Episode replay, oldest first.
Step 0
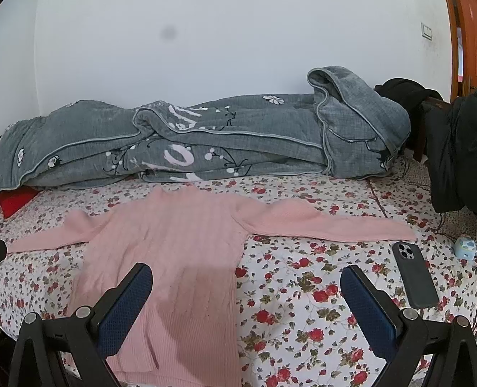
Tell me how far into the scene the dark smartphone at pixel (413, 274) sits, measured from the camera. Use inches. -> 11.0 inches
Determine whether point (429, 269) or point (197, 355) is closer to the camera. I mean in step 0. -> point (197, 355)
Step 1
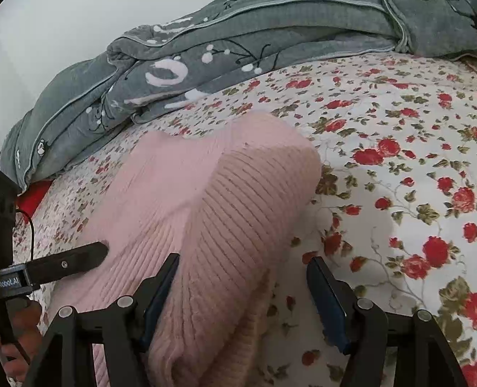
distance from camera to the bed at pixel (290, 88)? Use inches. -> 11.4 inches
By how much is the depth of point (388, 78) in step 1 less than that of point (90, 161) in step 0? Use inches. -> 16.7 inches
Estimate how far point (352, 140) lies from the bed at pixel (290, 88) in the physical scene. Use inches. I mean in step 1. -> 6.7 inches
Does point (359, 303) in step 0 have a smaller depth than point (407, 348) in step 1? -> no
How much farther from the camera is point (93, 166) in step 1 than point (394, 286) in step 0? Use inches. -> 8.6 inches
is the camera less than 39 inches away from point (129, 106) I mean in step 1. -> yes
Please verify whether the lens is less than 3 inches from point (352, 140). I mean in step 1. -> no
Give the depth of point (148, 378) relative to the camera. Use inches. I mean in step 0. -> 8.2 inches
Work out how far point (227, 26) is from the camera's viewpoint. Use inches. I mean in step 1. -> 12.5 inches
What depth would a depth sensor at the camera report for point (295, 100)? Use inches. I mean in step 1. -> 10.1 inches
